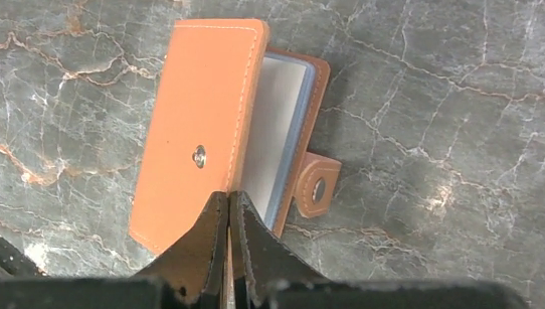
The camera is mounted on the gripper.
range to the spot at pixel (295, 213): 20.2 cm
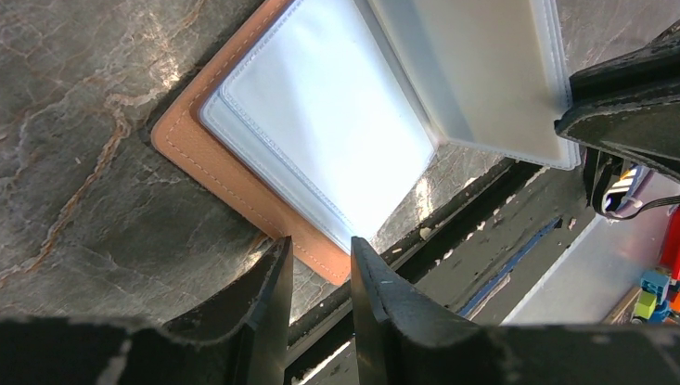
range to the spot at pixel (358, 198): 16.0 cm
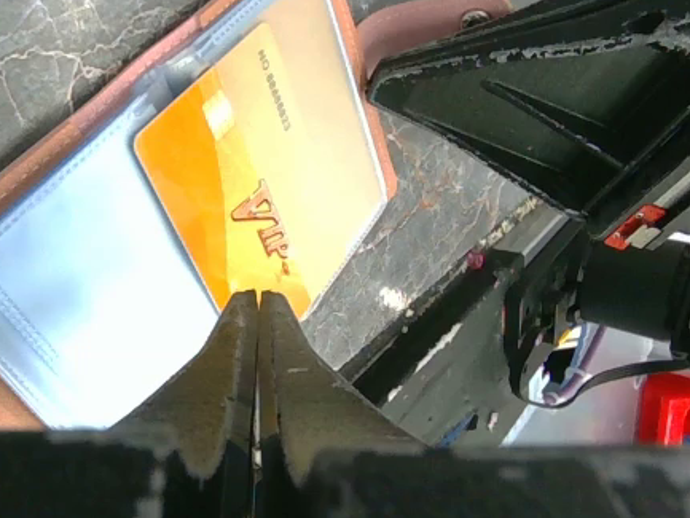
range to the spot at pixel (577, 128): 22.0 cm
